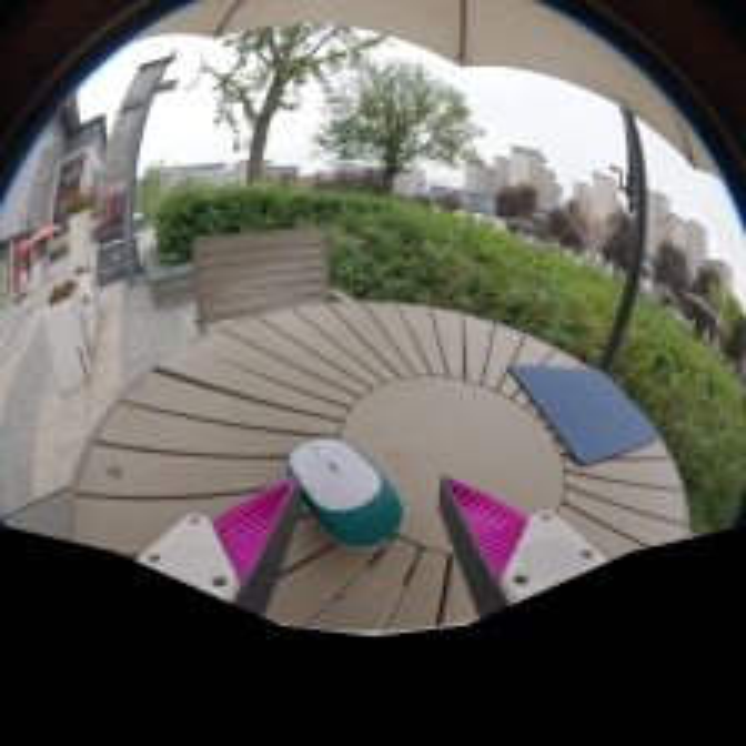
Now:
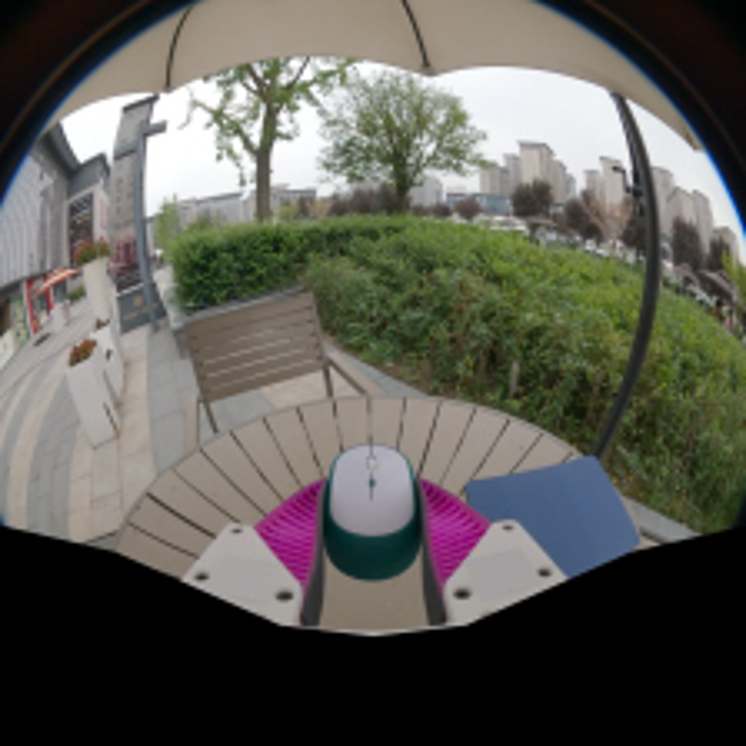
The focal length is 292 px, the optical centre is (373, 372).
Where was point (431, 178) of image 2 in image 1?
[417, 168]
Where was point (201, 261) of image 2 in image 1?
[190, 214]
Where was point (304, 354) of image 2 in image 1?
[306, 287]
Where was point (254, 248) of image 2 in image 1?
[243, 207]
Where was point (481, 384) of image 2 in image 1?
hidden
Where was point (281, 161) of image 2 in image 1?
[277, 131]
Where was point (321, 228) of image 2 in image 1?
[310, 197]
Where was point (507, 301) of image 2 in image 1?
[491, 278]
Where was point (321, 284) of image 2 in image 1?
hidden
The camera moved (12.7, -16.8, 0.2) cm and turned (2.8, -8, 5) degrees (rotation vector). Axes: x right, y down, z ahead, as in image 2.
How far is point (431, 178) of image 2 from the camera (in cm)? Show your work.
In image 1: (417, 168)
Lens distortion: too large to triangulate
Depth by eye: about 487.4 cm
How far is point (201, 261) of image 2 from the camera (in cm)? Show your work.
In image 1: (190, 214)
Lens distortion: too large to triangulate
Depth by eye: about 247.1 cm
